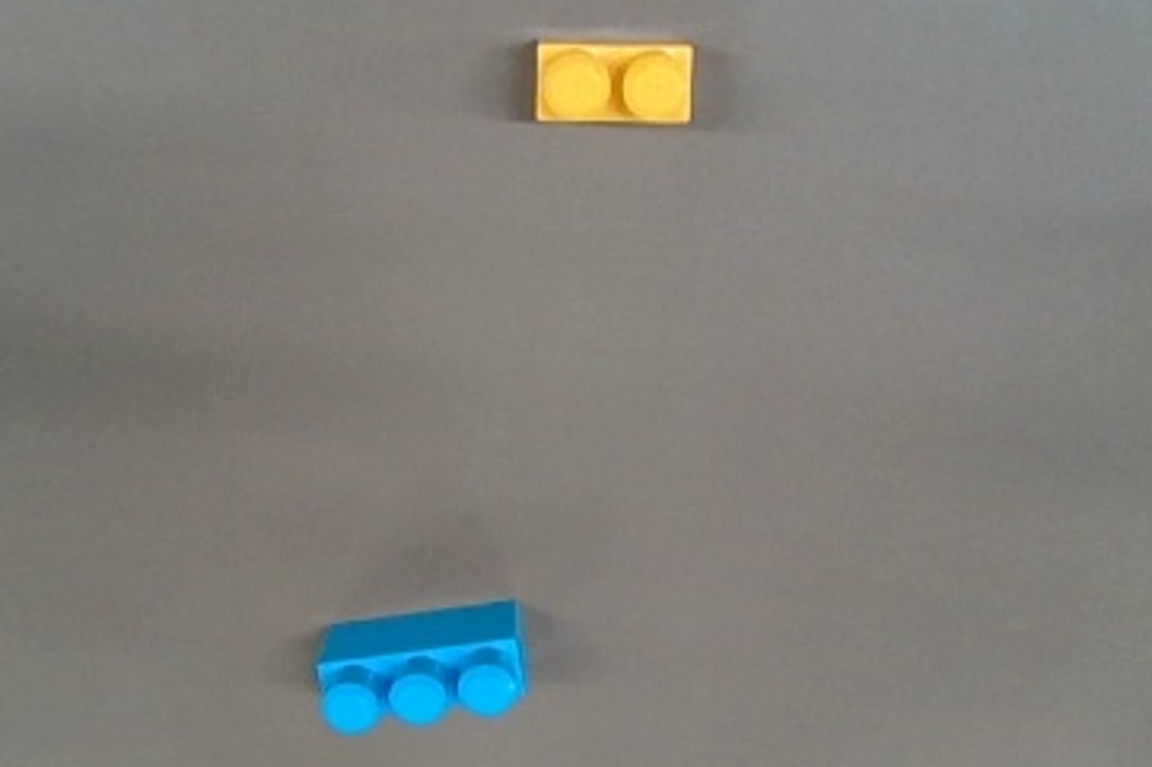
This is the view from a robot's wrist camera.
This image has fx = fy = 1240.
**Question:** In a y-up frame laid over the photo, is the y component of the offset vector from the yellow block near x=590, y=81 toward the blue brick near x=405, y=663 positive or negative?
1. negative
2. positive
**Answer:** 1

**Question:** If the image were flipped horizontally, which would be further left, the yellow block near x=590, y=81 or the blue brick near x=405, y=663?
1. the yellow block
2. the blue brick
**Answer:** 1

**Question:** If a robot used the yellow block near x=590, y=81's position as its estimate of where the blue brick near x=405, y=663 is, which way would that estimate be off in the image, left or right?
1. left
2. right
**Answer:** 2

